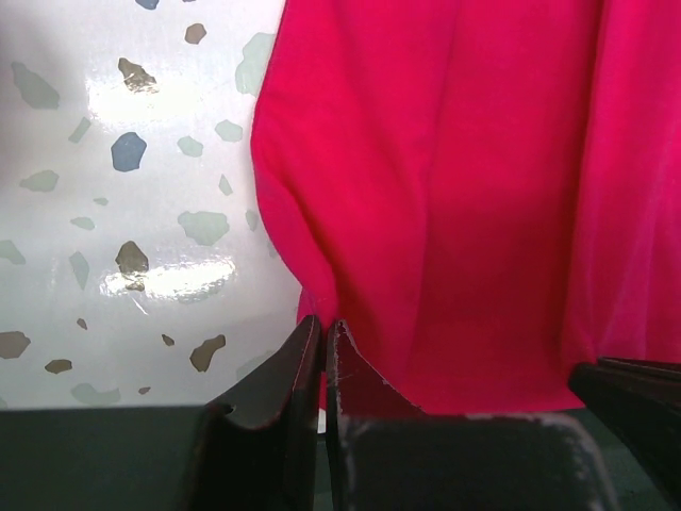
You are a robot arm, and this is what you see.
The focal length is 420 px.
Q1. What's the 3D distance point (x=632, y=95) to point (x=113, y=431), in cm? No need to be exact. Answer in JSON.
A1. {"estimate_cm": 21}

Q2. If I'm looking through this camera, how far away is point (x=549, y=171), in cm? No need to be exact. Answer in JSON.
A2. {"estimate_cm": 18}

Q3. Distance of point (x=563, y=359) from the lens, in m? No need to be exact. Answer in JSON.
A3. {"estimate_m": 0.18}

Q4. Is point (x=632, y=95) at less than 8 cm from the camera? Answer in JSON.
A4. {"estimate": false}

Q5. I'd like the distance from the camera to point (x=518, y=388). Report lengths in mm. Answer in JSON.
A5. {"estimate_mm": 189}

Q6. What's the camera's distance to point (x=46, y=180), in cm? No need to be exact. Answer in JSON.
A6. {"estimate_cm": 16}

